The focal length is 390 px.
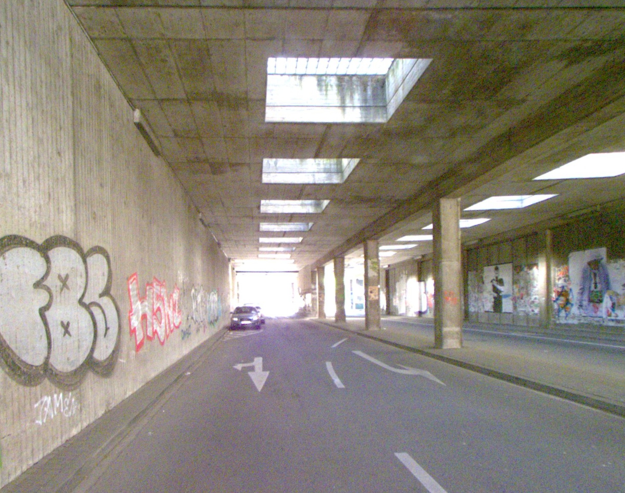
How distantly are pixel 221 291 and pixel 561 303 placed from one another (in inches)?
658

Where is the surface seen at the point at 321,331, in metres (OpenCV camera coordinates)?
(0.32, 4.43, 19.93)

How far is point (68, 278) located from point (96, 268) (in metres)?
0.80

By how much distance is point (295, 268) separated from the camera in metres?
42.1

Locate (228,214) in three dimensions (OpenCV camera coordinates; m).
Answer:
(-3.27, -1.16, 14.60)

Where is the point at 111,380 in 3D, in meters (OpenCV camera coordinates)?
(-2.91, 1.89, 5.03)

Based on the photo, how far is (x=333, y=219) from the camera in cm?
1615

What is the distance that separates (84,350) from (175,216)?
6.38 m

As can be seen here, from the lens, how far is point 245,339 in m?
16.8

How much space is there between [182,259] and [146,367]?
4599 millimetres

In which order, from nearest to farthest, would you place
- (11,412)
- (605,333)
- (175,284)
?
(11,412) < (175,284) < (605,333)

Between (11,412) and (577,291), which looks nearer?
(11,412)

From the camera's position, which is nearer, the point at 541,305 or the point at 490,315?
the point at 541,305

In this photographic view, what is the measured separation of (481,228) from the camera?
2034 centimetres

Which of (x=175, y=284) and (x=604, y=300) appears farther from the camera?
(x=604, y=300)

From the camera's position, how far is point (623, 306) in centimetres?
1576

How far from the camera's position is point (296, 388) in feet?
23.8

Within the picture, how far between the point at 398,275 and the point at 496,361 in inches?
1156

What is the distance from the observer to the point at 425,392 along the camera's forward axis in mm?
6853

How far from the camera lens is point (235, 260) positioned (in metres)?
31.3

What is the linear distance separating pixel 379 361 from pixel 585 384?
14.4 ft

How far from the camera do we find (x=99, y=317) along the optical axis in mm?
4784

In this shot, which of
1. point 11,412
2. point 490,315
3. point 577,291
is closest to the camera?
point 11,412
